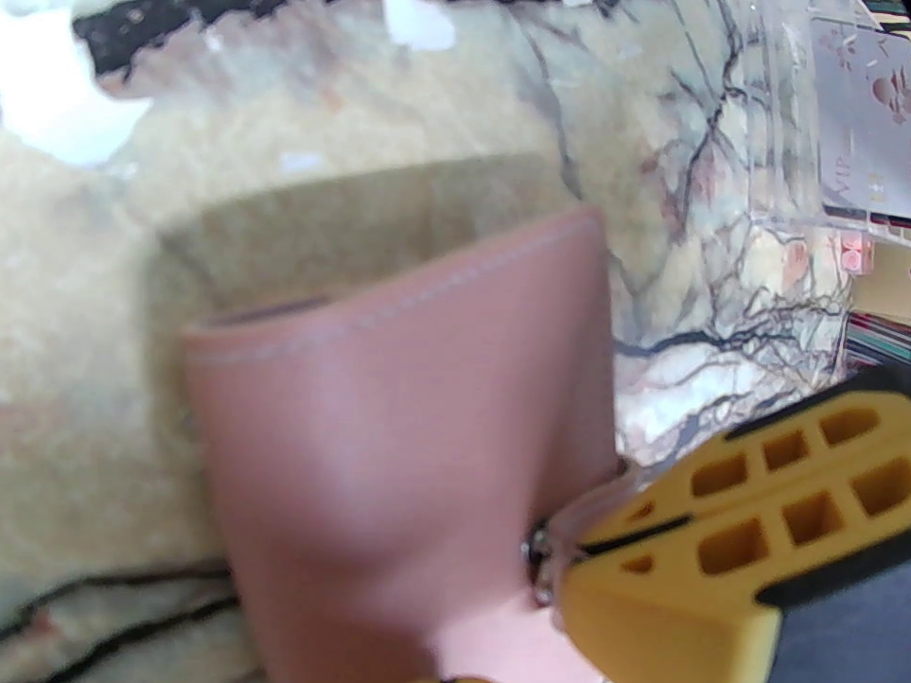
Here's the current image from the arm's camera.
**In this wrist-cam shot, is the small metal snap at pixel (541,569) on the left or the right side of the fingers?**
Confirmed: right.

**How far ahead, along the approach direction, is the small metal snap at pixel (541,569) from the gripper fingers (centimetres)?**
Approximately 1.7 cm.

